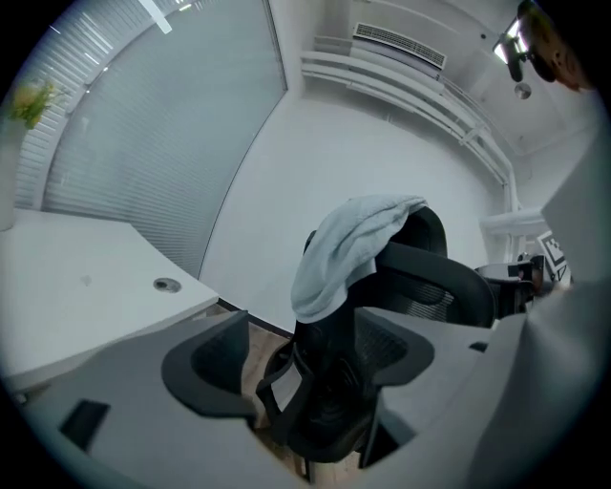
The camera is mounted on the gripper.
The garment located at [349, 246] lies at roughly 199 millimetres from the camera.
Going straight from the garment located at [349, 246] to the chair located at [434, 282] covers 126 millimetres.
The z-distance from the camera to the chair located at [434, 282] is 147 millimetres.
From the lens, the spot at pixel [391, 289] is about 204 millimetres away.
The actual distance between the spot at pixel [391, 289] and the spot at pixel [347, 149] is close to 1565 millimetres.
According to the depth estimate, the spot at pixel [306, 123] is 1386 millimetres from the camera.
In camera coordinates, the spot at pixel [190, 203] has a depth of 771 millimetres.
